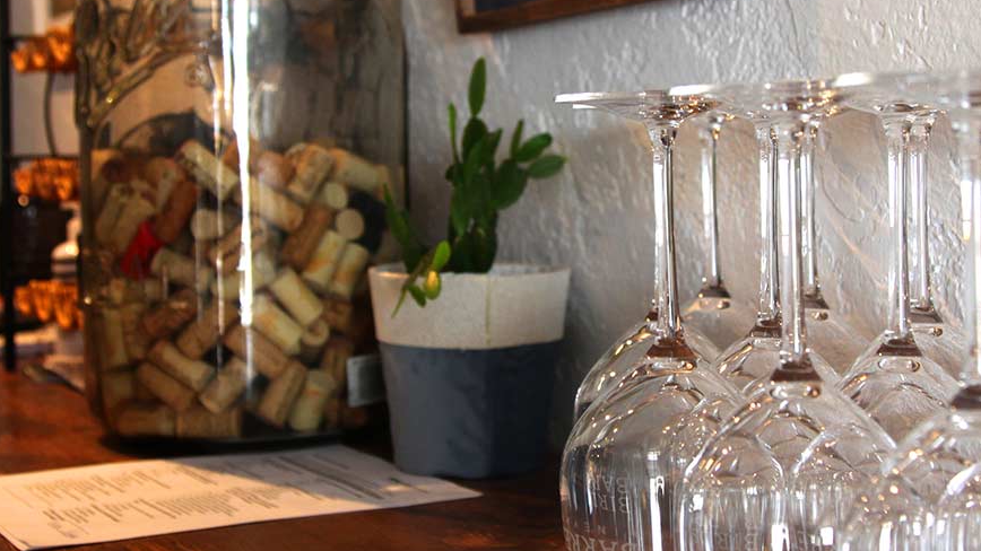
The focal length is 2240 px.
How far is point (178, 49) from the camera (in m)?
1.25
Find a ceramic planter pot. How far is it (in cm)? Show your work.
Pixel: (472, 368)
Edge pixels: (451, 477), (498, 264)
Size in the image = √((498 - 451)² + (477 - 264)²) = 218 px
True size ≈ 11.4 cm
Distance = focal length × true size / size in the image = 2240 × 11.4 / 218 = 117.1 cm
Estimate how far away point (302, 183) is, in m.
1.25
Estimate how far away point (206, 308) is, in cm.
123.9
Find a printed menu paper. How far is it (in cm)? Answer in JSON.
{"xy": [189, 493], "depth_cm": 115.3}
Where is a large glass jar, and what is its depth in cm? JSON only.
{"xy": [236, 125], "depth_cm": 124.1}
